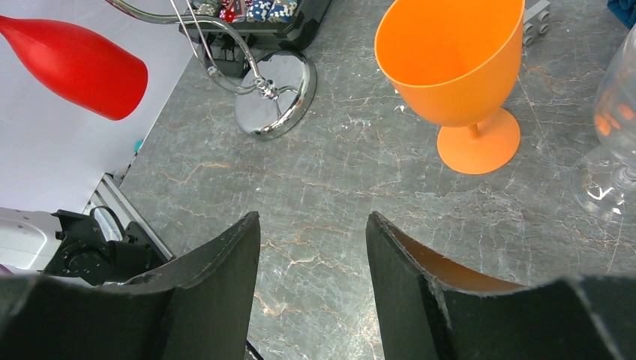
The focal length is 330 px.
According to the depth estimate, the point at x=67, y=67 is 12 inches from the camera.
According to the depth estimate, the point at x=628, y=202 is 10 inches from the camera.
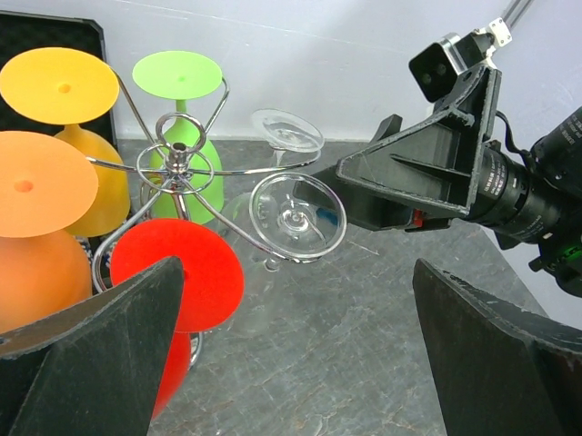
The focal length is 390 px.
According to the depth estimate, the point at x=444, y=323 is 5 inches from the camera.
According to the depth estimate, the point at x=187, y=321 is 8 inches from the camera.
